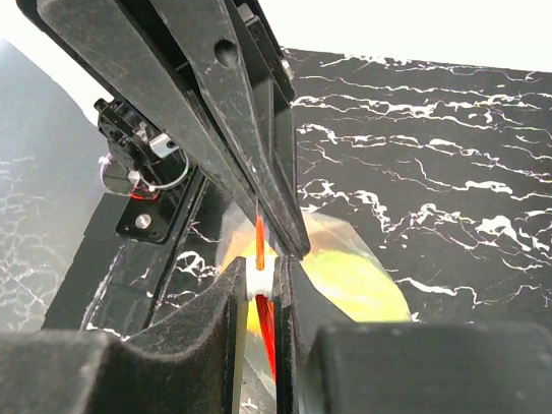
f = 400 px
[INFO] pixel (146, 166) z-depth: 0.475 metres
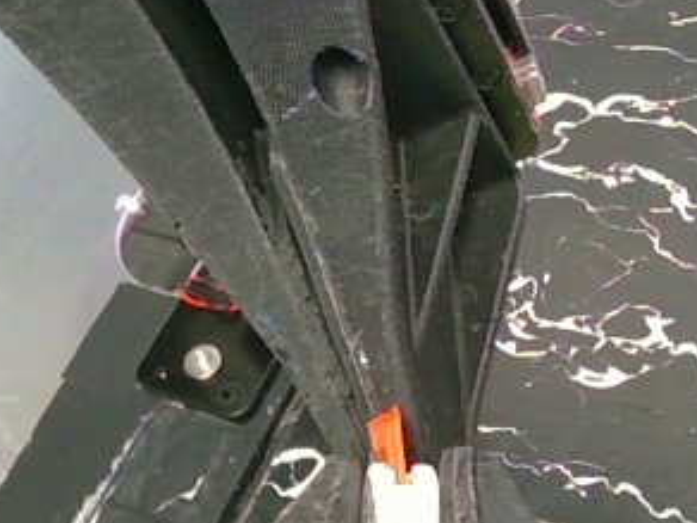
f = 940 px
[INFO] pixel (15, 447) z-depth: 0.502 metres
